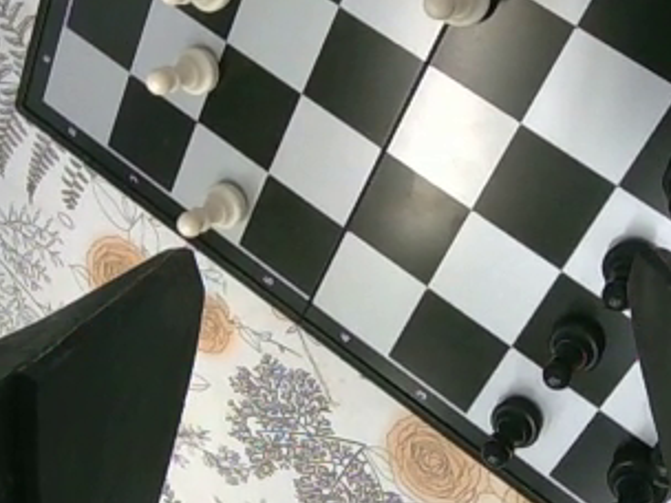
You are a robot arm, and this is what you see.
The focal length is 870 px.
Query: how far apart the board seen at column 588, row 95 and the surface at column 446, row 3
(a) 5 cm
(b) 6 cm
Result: (a)
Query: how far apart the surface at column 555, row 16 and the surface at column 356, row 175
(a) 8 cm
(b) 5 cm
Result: (a)
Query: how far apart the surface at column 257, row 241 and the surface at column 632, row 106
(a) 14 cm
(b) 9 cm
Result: (a)
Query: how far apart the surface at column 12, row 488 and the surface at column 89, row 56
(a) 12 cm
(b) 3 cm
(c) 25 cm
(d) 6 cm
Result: (c)
